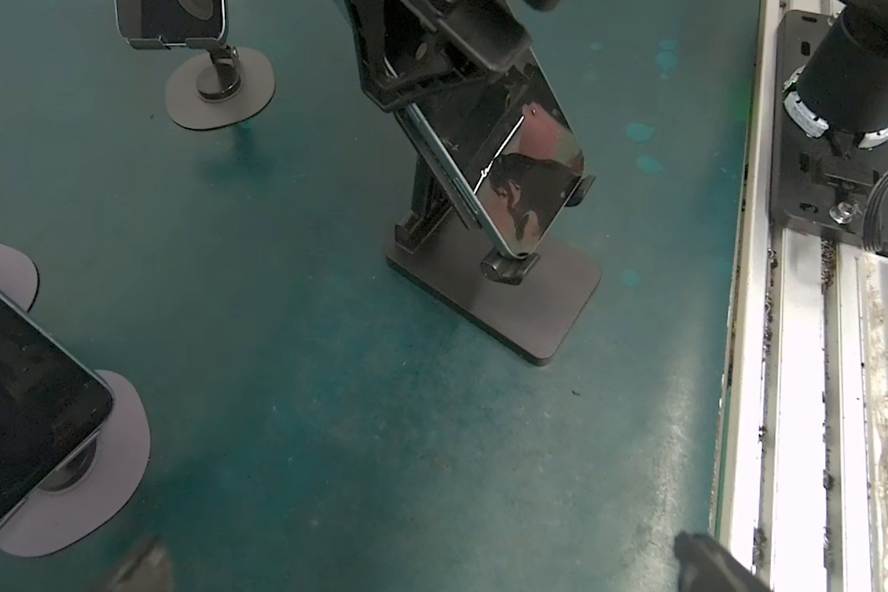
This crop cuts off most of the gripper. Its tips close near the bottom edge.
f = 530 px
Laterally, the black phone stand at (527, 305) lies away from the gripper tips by 58 mm to the right.
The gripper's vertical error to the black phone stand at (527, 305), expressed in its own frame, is 62 mm down.
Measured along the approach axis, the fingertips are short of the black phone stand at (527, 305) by 193 mm.
